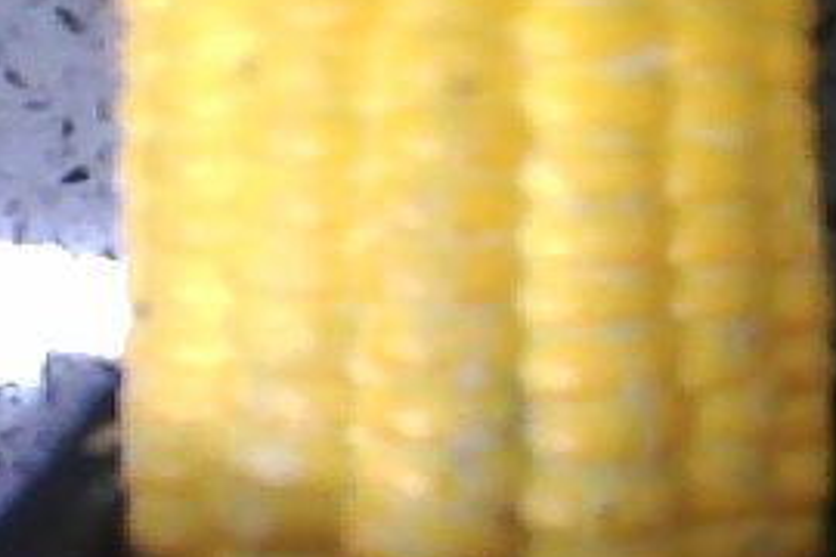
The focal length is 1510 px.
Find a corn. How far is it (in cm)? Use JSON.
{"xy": [478, 382], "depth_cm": 8.1}
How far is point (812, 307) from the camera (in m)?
0.090
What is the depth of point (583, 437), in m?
0.082
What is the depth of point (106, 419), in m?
0.097
